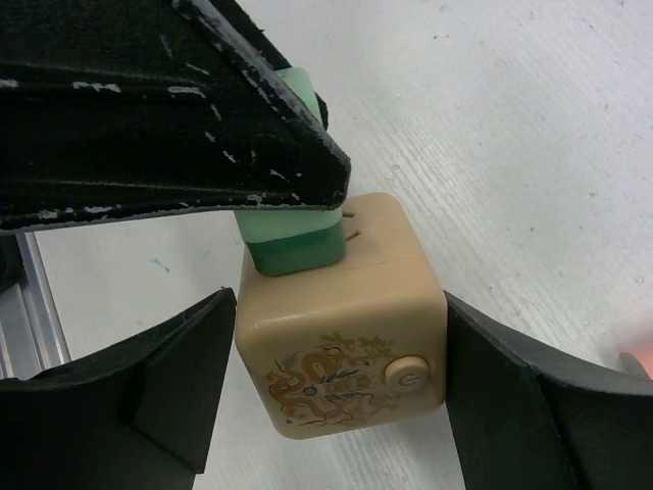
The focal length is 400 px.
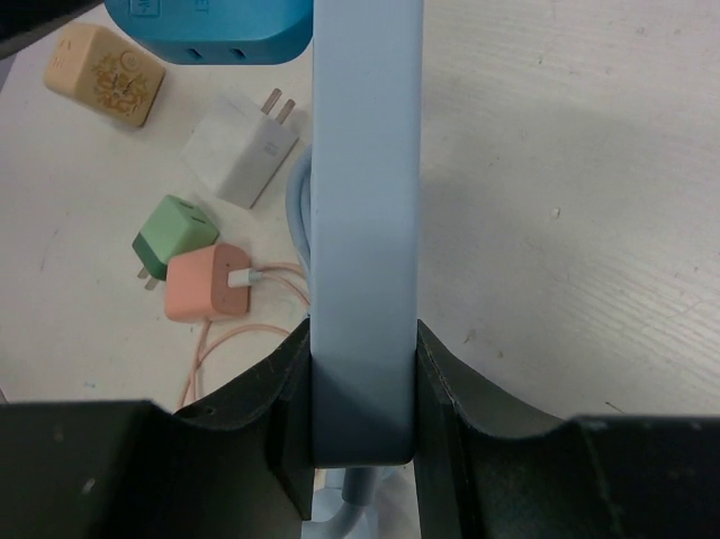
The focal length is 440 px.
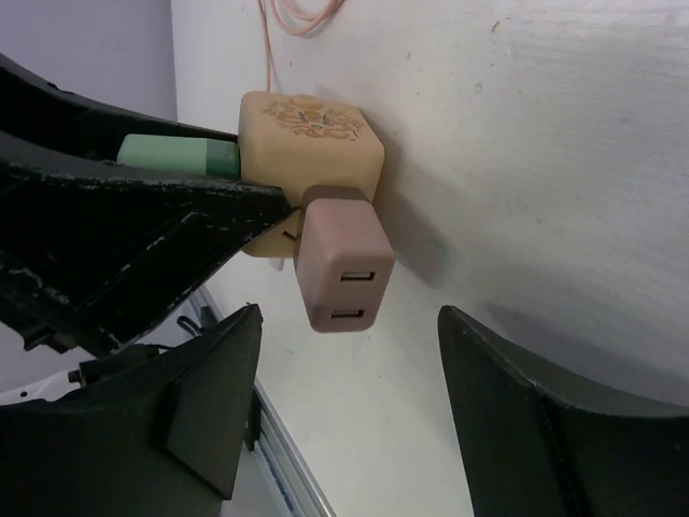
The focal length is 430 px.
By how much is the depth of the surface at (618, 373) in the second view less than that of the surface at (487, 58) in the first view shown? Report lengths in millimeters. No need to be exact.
41
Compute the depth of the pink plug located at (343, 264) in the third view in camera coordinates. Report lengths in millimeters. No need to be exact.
139
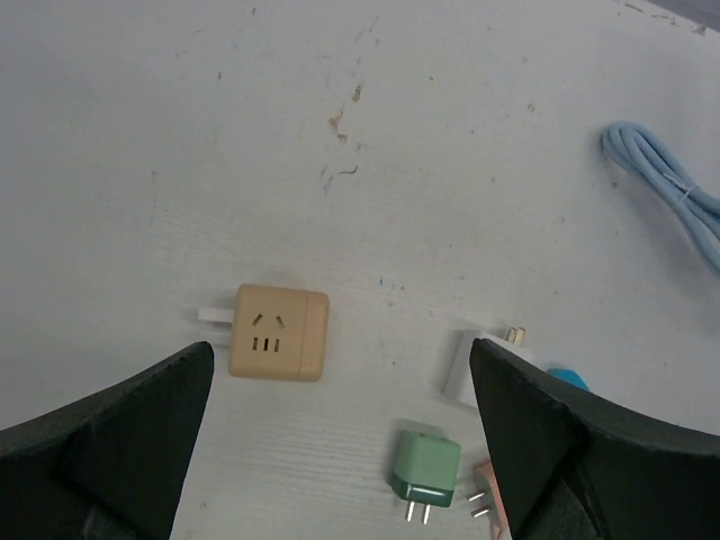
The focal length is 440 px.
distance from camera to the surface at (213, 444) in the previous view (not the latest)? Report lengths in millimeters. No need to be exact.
99
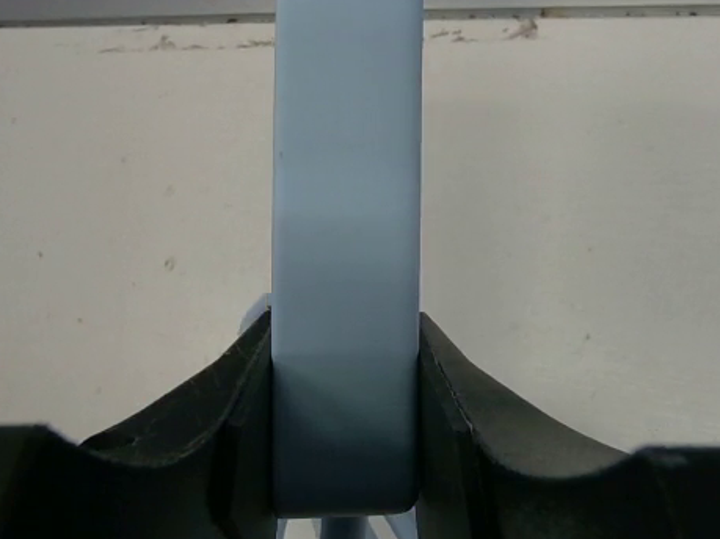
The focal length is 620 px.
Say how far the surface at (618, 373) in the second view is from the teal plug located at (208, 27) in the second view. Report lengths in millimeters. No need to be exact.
179
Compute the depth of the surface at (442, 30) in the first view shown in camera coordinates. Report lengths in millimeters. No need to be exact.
221
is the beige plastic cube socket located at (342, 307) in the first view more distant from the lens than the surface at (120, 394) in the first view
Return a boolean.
true
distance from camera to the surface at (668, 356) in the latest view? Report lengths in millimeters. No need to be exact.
272
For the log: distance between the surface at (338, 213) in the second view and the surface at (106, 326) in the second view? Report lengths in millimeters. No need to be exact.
307
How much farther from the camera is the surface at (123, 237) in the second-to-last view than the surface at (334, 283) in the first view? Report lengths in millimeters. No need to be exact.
198
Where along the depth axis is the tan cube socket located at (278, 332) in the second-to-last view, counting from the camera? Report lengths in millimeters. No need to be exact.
265
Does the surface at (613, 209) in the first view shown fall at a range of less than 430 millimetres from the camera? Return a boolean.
true
